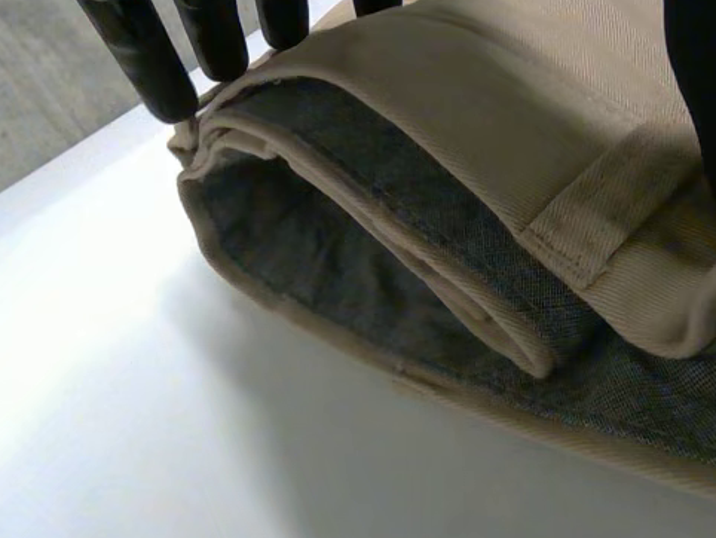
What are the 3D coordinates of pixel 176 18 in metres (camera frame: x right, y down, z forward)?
(-0.174, -0.241, 0.561)

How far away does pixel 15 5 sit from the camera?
49.5 centimetres

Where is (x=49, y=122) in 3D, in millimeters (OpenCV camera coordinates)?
(-276, -132, 533)

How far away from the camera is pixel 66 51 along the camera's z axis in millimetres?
524

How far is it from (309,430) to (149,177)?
236 millimetres

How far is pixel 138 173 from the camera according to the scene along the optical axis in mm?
376

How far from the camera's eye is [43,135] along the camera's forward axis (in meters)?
0.532

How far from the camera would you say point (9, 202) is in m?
0.472

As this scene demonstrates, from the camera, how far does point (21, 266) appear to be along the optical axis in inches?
13.18

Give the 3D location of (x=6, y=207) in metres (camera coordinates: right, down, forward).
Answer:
(-0.271, -0.048, 0.464)

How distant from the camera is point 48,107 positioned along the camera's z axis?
529 millimetres

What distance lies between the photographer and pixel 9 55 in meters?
0.503

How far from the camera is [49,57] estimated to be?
51.9cm
